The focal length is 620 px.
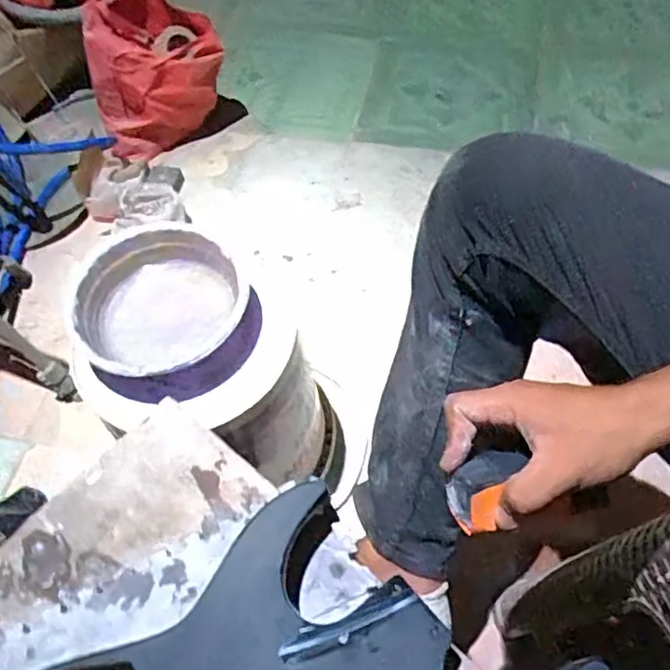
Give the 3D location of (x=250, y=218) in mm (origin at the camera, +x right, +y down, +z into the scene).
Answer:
(-173, -238, 1278)

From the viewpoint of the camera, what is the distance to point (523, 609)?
0.759 m

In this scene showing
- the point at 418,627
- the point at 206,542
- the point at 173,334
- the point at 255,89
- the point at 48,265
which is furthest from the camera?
the point at 255,89

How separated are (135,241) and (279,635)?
0.486m

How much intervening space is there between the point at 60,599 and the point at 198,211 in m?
0.934

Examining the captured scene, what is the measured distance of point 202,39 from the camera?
48.61 inches

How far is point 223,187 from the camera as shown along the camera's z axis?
4.366ft

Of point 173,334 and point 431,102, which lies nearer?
point 173,334

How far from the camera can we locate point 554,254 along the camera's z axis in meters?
0.466

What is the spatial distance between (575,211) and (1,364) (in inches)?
39.97

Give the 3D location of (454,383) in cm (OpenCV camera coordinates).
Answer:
(10.4, 4.2, 54.0)

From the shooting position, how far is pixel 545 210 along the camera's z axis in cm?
46.4

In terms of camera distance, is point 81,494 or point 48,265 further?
point 48,265

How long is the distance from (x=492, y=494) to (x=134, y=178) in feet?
3.567

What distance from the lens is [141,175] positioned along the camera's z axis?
1.273 meters

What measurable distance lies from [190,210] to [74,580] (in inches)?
36.04

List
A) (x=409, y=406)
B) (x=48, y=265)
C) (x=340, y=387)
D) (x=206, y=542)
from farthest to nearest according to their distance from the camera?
(x=48, y=265)
(x=340, y=387)
(x=409, y=406)
(x=206, y=542)

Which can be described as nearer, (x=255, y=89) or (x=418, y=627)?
(x=418, y=627)

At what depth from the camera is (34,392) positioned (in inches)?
42.59

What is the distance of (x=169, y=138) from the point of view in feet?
4.421

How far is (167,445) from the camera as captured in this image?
57.1cm

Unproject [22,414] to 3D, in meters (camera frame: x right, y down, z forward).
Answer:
(-0.539, 0.137, 1.069)

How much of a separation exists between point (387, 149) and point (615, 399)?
101.0 cm
